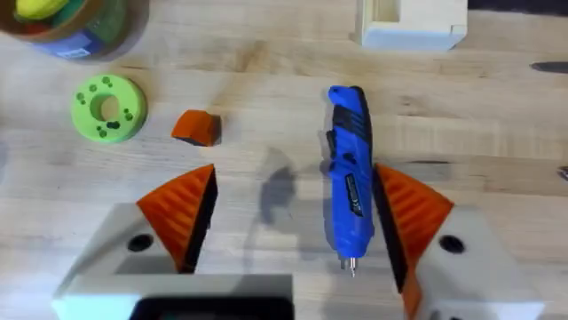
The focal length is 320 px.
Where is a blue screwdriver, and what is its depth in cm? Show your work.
Location: (350, 136)
Edges: (346, 87), (356, 266)
Apparent span = sqrt((356 - 346)**2 + (266 - 87)**2) = 179 px
Actual span ~ 22.0 cm
Distance = focal length * actual span / apparent span = 320 * 22.0 / 179 = 39.3 cm
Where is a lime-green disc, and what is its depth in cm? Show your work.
Location: (103, 130)
Edges: (72, 108), (146, 108)
Apparent span = 146 - 72 = 74 px
Actual span ~ 9.1 cm
Distance = focal length * actual span / apparent span = 320 * 9.1 / 74 = 39.4 cm
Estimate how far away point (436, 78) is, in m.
0.422
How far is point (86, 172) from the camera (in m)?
0.423
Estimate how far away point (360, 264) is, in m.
0.404
